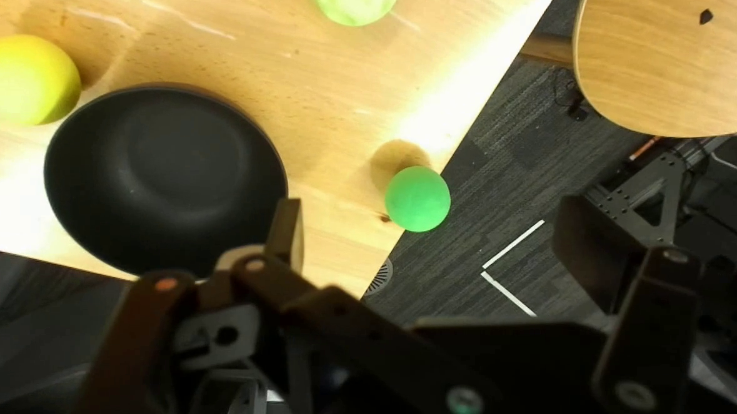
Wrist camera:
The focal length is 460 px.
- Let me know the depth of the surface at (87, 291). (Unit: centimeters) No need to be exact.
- 132 cm
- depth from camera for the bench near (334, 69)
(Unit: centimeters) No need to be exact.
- 38 cm
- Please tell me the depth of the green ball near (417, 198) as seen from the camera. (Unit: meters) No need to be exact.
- 0.41 m
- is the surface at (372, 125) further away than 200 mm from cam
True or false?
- True
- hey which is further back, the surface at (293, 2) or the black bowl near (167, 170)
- The black bowl near (167, 170)
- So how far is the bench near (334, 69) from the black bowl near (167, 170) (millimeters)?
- 173 mm
